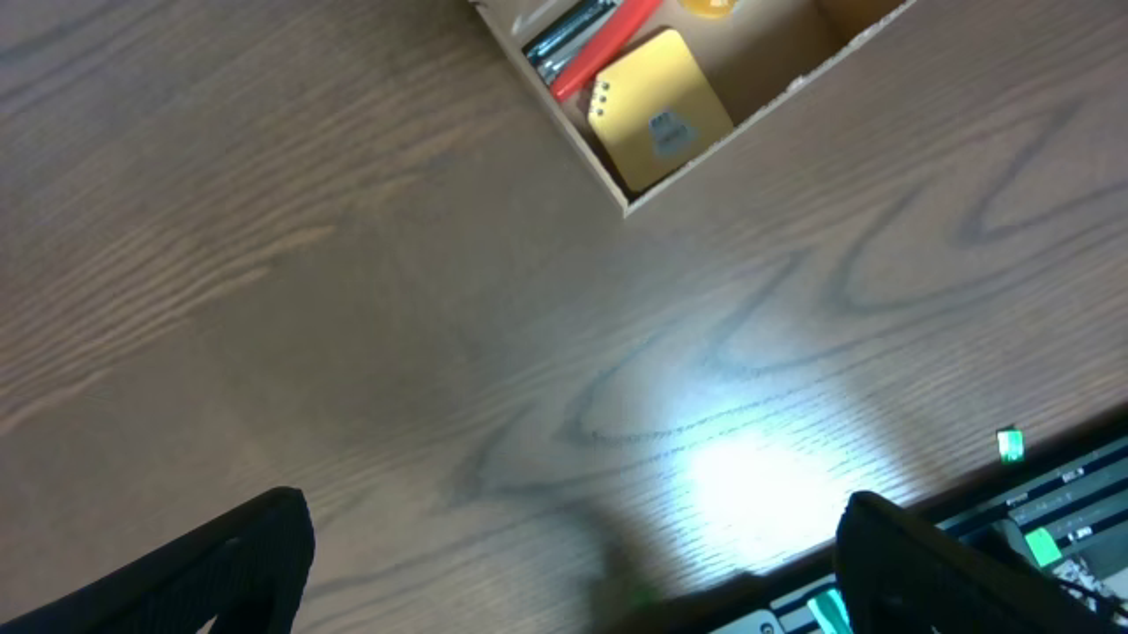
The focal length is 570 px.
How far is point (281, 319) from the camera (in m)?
0.429
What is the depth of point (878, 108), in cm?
37.7
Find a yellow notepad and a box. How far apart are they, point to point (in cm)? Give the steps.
Yellow notepad: at (660, 120), depth ≈ 37.5 cm
Box: at (765, 50), depth ≈ 37.6 cm
Difference in the image plane ≈ 8.5 cm
Depth difference = 37.6 - 37.5 = 0.1 cm
Distance = √(difference in the image plane² + depth difference²) = √(8.5² + 0.1²) = 8.5 cm
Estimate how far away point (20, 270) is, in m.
0.442
